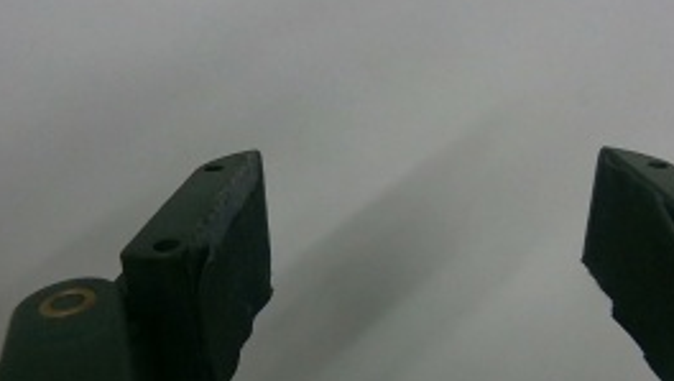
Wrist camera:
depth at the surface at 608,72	16.5cm
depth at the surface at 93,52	15.8cm
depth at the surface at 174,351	7.8cm
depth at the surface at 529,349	14.9cm
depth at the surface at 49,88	15.5cm
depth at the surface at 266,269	10.6cm
